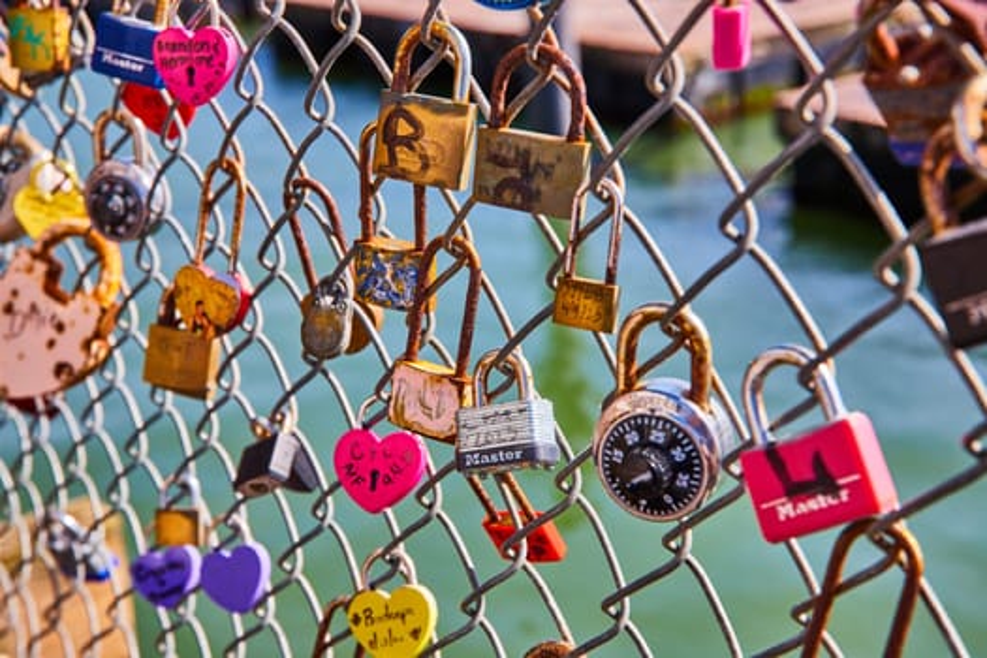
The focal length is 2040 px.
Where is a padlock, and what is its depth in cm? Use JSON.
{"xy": [660, 425], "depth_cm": 77.4}
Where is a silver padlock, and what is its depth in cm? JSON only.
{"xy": [123, 183], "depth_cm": 104.7}
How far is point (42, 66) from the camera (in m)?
1.10
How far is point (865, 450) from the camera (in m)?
0.71
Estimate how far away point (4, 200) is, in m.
1.15
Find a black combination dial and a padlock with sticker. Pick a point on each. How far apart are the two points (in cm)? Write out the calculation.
Black combination dial: pixel (653, 467), depth: about 78.3 cm
Padlock with sticker: pixel (811, 459), depth: about 72.0 cm
Gap across the image: about 5.1 cm
Depth gap = 78.3 - 72.0 = 6.3 cm
Straight-line distance = sqrt(gap across the image^2 + depth gap^2) = sqrt(5.1^2 + 6.3^2) = 8.1 cm
